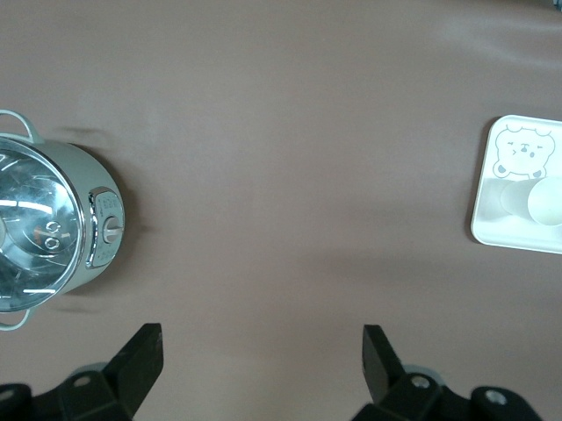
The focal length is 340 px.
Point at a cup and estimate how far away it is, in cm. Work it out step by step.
Pixel: (547, 204)
Edge pixels: (531, 180), (531, 219)
Size in pixels = 219 - 180 = 39 px
Real size ≈ 6.8 cm
Depth = focal length * real size / size in pixels = 340 * 6.8 / 39 = 59.3 cm
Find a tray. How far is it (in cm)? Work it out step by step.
Pixel: (492, 230)
Edge pixels: (514, 247), (531, 118)
Size in pixels = sqrt((531 - 514)^2 + (247 - 118)^2) = 130 px
Real size ≈ 22.1 cm
Depth = focal length * real size / size in pixels = 340 * 22.1 / 130 = 57.8 cm
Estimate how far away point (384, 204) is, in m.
0.58
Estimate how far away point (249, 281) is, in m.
0.60
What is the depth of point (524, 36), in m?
0.56
